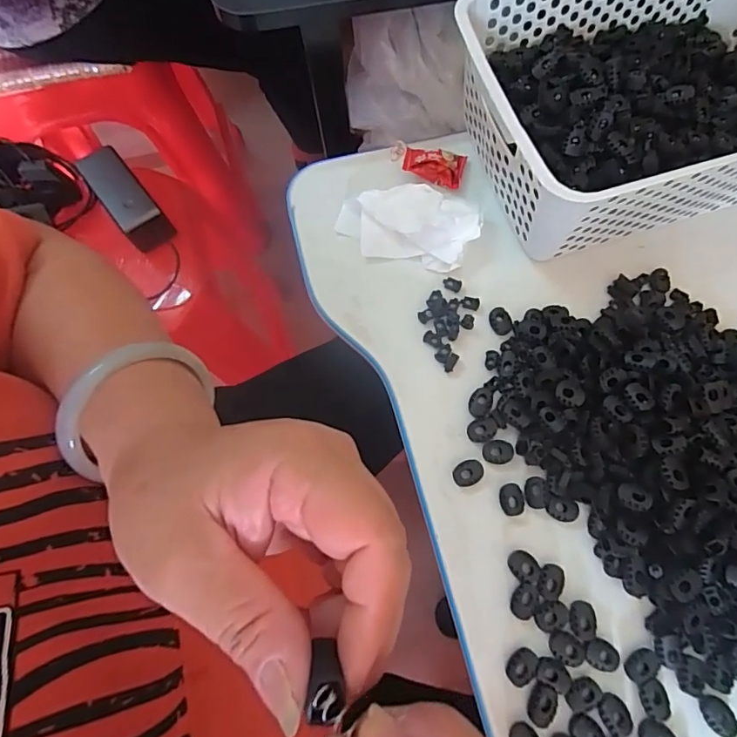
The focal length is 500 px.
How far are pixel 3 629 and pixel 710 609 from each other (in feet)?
1.22

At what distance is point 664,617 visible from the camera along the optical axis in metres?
0.32

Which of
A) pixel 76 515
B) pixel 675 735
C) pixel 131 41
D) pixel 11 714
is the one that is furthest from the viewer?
pixel 131 41

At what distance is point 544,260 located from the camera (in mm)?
404

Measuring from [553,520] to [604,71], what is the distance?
1.138ft

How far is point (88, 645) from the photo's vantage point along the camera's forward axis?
23.6 cm

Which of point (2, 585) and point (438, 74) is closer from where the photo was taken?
point (2, 585)

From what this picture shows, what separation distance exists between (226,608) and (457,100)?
471 millimetres

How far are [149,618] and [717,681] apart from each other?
33.6 centimetres

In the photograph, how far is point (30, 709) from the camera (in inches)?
8.41

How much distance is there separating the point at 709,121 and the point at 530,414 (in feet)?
0.96

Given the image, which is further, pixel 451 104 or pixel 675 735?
pixel 451 104

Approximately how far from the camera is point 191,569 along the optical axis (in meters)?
0.16

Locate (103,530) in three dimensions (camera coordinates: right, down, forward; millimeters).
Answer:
(-117, 71, 252)

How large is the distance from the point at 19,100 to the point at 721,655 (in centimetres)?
110.0

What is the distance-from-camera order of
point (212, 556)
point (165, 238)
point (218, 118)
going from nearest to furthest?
point (212, 556) < point (165, 238) < point (218, 118)

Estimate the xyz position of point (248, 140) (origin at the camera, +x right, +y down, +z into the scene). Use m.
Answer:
(-0.296, -0.591, 1.283)

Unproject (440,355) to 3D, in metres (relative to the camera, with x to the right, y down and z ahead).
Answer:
(0.059, -0.012, 0.387)

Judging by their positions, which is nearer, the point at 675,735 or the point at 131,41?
the point at 675,735

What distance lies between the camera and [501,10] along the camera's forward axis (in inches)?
14.75

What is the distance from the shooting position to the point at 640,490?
31.7 cm

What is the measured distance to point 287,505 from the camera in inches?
6.13

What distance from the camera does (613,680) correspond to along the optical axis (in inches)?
12.49
